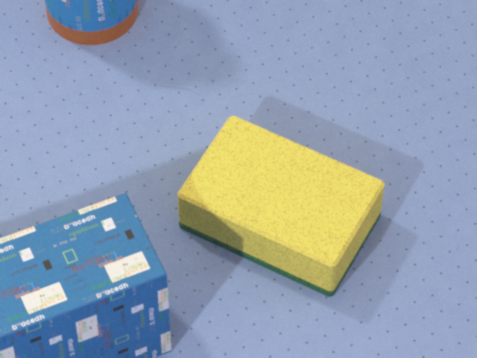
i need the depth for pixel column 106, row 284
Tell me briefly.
Depth: 1.030 metres.
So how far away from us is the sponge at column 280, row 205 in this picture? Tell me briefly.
Roughly 1.125 metres from the viewpoint.
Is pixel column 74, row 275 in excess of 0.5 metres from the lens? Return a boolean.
True
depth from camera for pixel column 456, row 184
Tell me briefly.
1.181 metres.
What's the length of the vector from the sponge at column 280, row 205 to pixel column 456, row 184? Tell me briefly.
0.130 metres
